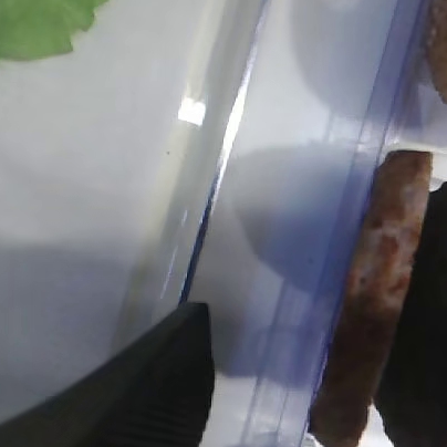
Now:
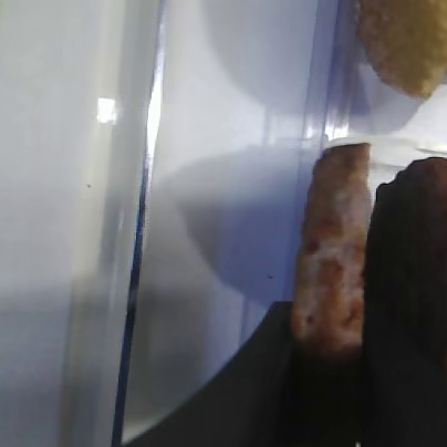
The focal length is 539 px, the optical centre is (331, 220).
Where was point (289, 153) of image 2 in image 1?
[344, 153]
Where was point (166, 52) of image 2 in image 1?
[253, 50]
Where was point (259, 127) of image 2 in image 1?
[322, 127]
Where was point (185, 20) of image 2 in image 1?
[274, 24]
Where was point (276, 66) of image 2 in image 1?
[345, 76]
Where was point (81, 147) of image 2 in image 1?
[167, 121]
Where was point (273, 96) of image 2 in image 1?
[339, 102]
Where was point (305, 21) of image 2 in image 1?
[378, 40]
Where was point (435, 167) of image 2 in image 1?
out of view
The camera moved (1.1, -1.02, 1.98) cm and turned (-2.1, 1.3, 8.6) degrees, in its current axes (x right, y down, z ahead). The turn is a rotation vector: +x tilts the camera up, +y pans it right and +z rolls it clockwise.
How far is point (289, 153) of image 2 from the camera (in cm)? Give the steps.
In image 1: (344, 153)
Lens distortion: small
Corrected for the turn = (344, 153) rotated by (2.1, -1.3, -8.6) degrees = (320, 133)
Parallax in x = 320 - 289 = 31 px
Pixels from centre = 320 - 331 = -11 px
Depth = (focal length × move right - pixels from centre × move ahead) / parallax = (539 × 1.1 - (-11) × 1.98) / 31 = (592.9 - (-21.78)) / 31 = 614.68 / 31 = 19.8 cm
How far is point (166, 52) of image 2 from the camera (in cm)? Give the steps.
In image 1: (253, 50)
Lens distortion: small
Corrected for the turn = (253, 50) rotated by (2.1, -1.3, -8.6) degrees = (213, 42)
Parallax in x = 213 - 166 = 47 px
Pixels from centre = 213 - 331 = -118 px
Depth = (focal length × move right - pixels from centre × move ahead) / parallax = (539 × 1.1 - (-118) × 1.98) / 47 = (592.9 - (-233.64)) / 47 = 826.54 / 47 = 17.6 cm
